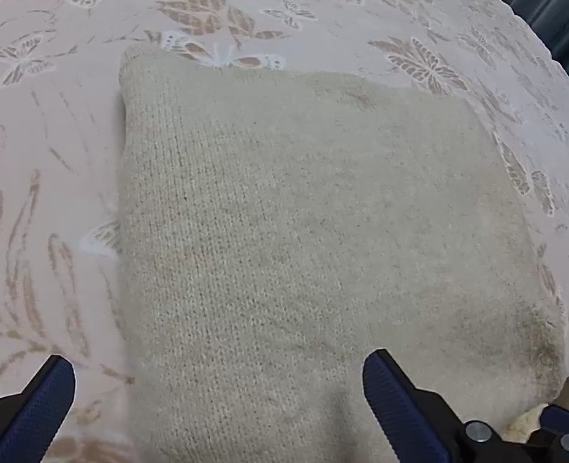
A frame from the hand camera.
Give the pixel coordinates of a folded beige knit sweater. (314, 241)
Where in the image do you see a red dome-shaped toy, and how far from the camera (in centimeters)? not visible
